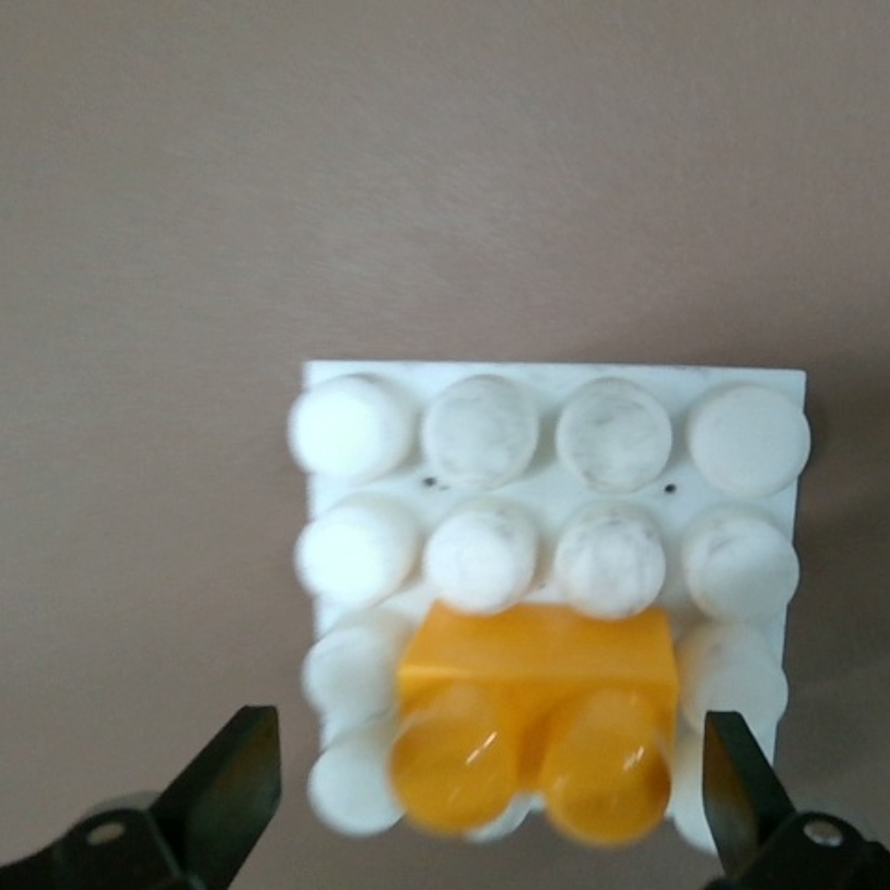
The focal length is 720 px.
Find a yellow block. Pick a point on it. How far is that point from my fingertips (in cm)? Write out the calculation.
Where the fingertips would meet: pixel (494, 724), depth ≈ 16.4 cm
Yellow block: pixel (547, 699), depth ≈ 15.1 cm
Ahead = object depth - fingertip depth = 15.1 - 16.4 = -1.3 cm
Right of the fingertips ≈ 1.2 cm
Down from the fingertips ≈ -1.0 cm
Distance = √(ahead² + right² + down²) = √((-1.3)² + 1.2² + (-1.0)²) = 2.0 cm
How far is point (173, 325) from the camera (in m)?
0.183
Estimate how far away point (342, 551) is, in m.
0.172
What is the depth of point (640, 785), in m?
0.138
